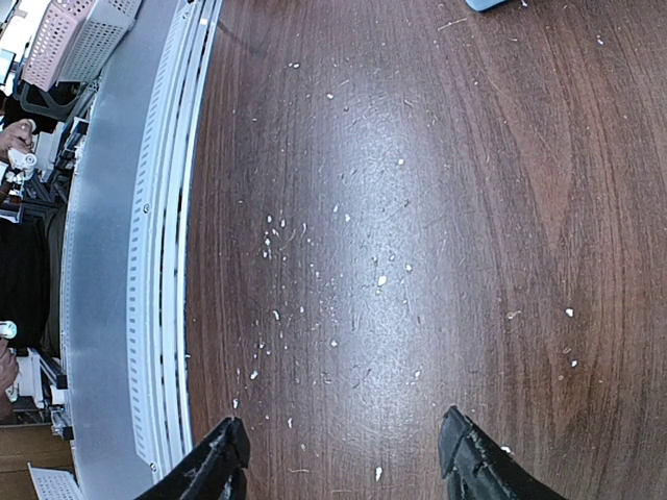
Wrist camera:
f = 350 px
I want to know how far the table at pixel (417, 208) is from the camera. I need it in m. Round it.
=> 0.17
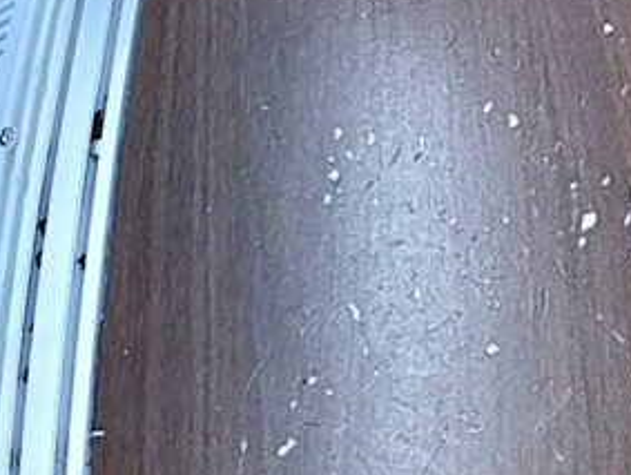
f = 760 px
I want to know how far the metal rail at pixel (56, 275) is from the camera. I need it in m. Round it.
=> 0.31
